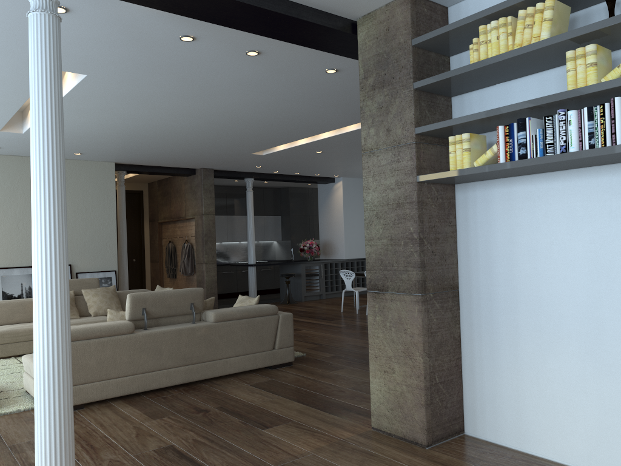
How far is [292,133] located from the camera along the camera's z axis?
799 centimetres

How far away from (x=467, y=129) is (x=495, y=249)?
0.81 m

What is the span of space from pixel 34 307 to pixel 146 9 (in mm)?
2139

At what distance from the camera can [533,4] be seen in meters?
2.98

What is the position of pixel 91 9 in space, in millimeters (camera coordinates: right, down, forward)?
(-1481, -1514, 3644)

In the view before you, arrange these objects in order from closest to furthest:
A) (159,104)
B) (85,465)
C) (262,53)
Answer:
(85,465)
(262,53)
(159,104)

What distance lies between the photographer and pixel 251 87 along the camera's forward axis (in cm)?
556

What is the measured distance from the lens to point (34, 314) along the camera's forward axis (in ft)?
9.04

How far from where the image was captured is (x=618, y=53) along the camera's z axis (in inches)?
115

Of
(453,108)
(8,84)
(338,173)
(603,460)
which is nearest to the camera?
(603,460)

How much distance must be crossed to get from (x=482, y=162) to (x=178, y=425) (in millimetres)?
2940

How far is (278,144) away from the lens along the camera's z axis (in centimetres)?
876

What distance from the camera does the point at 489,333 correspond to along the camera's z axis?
11.7 ft

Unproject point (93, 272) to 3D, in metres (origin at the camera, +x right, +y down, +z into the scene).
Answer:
(-3.91, 0.71, 9.68)

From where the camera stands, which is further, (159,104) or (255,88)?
(159,104)

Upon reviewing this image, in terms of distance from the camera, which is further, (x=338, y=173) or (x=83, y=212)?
(x=338, y=173)

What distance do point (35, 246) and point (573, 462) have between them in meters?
3.24

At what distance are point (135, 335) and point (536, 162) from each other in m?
3.72

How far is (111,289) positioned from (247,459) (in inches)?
219

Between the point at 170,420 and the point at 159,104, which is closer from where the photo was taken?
the point at 170,420

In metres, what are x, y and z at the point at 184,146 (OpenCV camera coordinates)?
(-2.03, -1.40, 8.70)

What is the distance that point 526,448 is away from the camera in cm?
338

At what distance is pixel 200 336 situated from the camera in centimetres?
533
